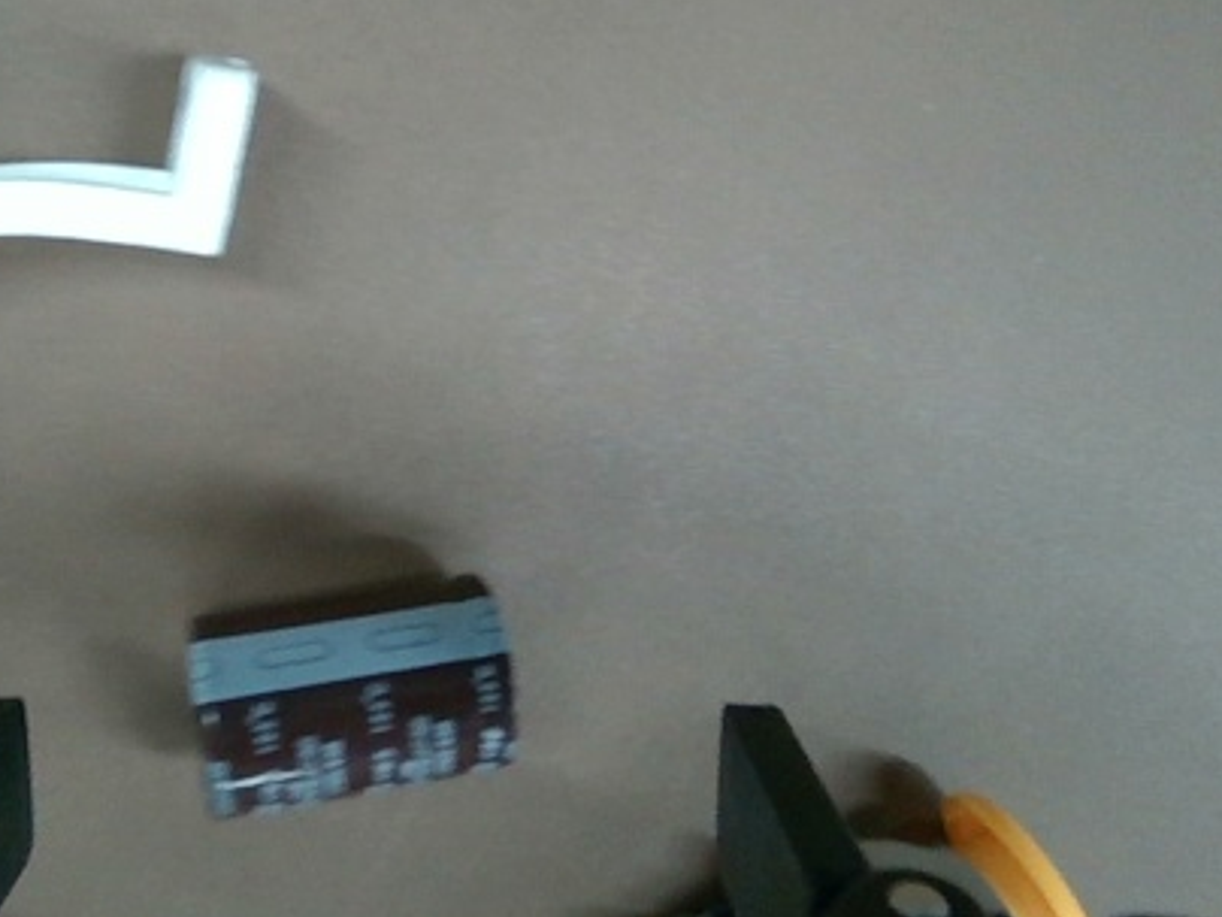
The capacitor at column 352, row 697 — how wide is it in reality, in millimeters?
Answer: Roughly 30 mm.
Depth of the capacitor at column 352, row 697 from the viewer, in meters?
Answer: Estimated at 0.171 m.
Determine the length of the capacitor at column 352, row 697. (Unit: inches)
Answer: 1.8 in end to end.
